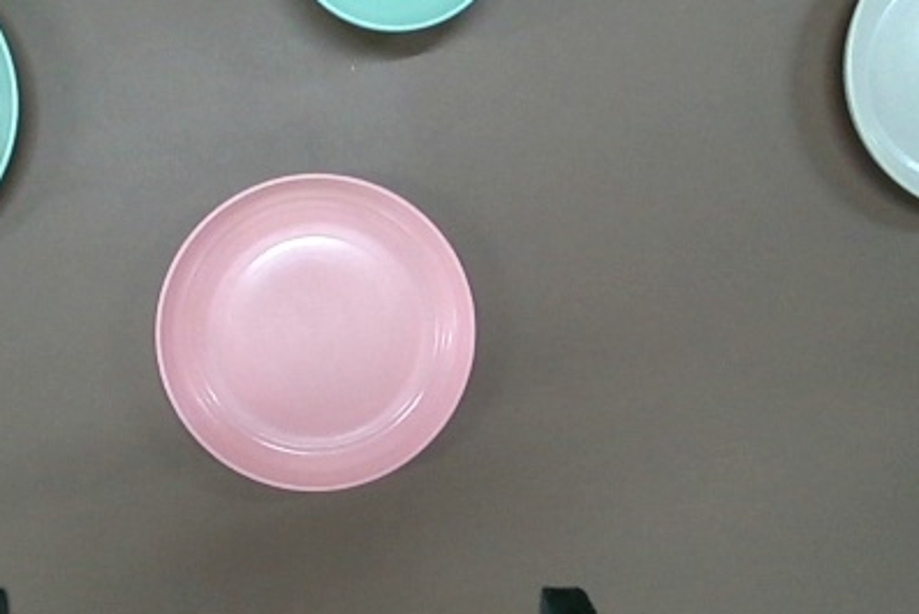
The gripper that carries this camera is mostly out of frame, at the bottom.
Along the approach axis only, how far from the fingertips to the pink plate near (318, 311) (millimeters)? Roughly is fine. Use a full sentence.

The axial distance from the jaws to the pink plate near (318, 311) is 409 mm.

